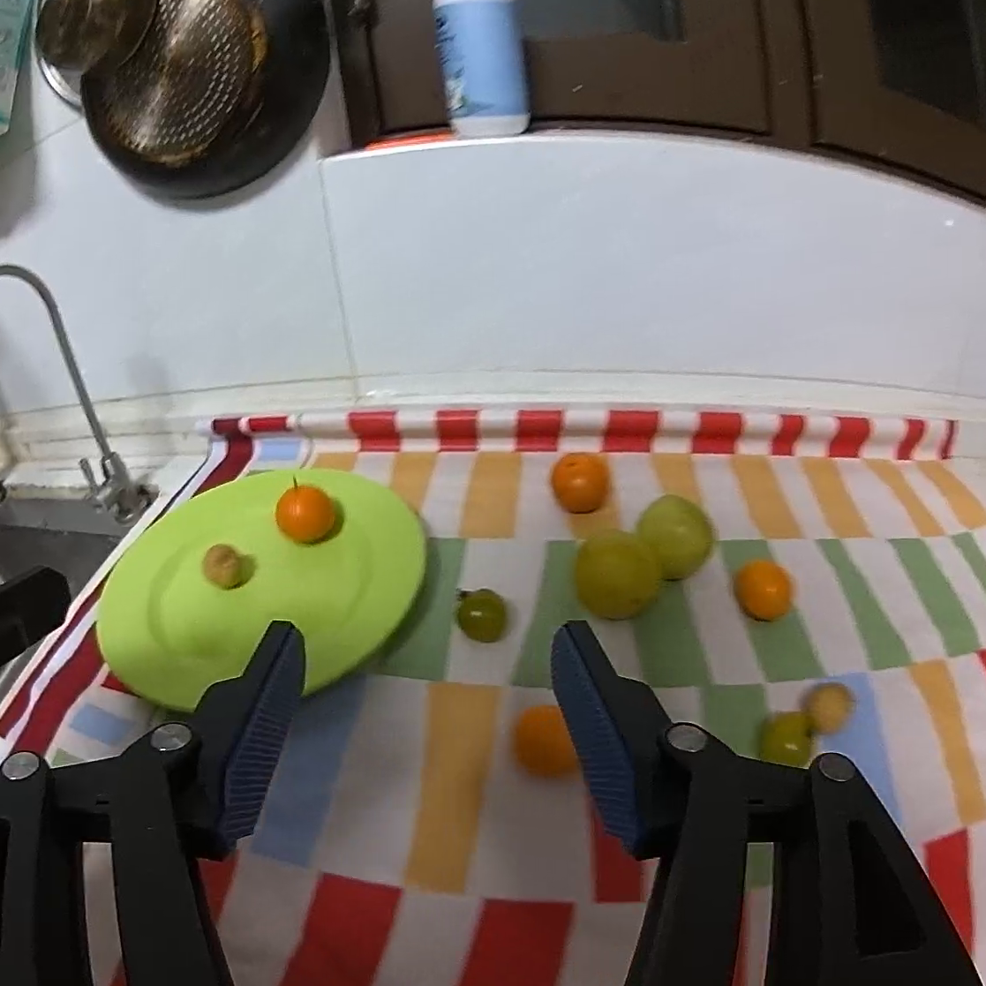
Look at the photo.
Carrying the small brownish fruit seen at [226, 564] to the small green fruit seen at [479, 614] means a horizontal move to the right in the frame.
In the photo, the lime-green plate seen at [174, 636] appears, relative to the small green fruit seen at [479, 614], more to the left.
